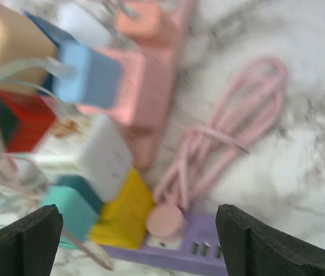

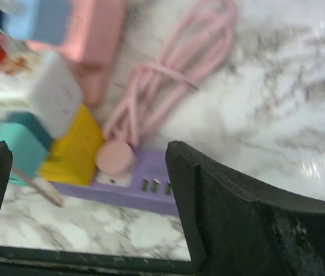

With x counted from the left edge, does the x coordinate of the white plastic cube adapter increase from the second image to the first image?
yes

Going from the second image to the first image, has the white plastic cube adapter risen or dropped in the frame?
dropped

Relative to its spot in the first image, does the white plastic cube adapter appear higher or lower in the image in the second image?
higher

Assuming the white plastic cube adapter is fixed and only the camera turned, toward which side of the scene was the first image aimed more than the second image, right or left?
left

